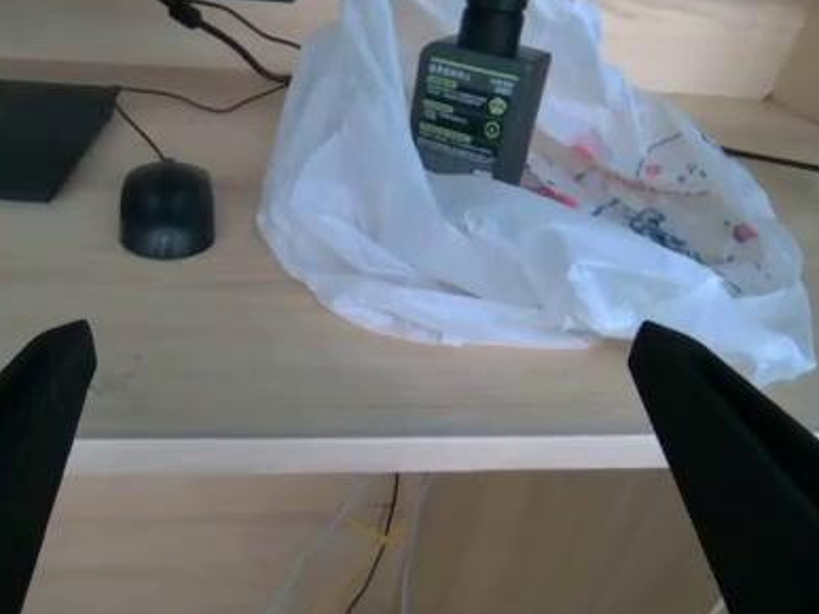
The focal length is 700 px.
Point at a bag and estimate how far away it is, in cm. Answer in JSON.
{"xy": [644, 242], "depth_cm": 26.1}
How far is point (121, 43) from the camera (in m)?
0.621
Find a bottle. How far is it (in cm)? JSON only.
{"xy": [483, 75], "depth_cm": 36.3}
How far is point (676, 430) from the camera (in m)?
0.117
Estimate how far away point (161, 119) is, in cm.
53.4
